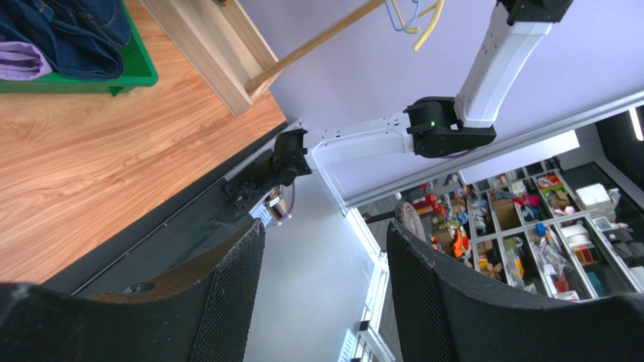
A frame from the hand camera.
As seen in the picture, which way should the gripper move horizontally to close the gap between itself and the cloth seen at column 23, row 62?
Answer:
left
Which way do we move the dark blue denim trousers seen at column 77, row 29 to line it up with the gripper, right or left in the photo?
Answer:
right
